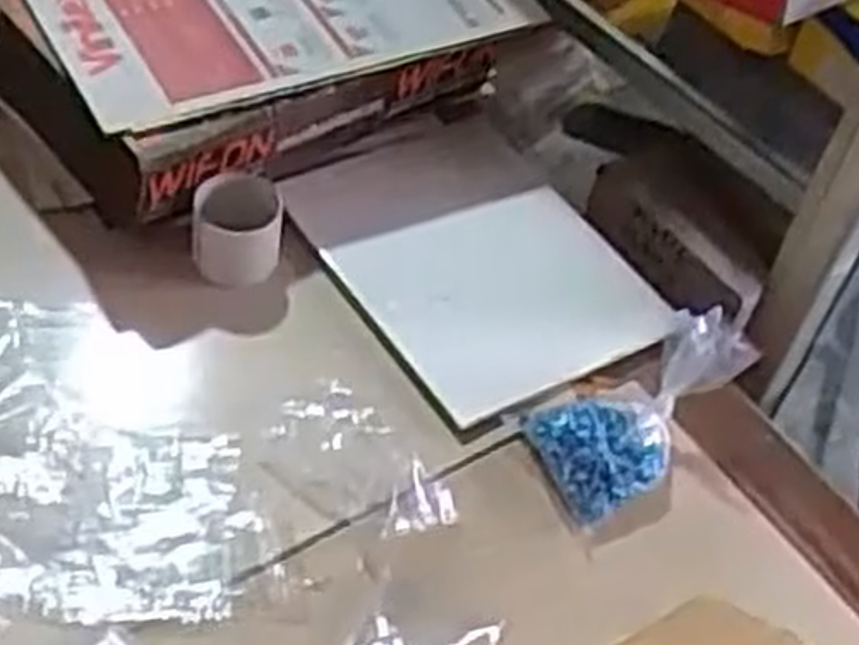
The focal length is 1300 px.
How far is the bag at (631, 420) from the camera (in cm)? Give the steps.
Edges: (546, 482), (752, 346)
Real size ~ 15.5 cm
Size in pixels = sqrt((752 - 546)**2 + (482 - 346)**2) = 247 px
Distance from the camera = focal length * real size / size in pixels = 1300 * 15.5 / 247 = 81.6 cm
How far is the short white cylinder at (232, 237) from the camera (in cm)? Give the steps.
Edges: (237, 172), (237, 288)
Real size ~ 8.1 cm
Size in pixels = 288 - 172 = 116 px
Distance from the camera = focal length * real size / size in pixels = 1300 * 8.1 / 116 = 90.8 cm
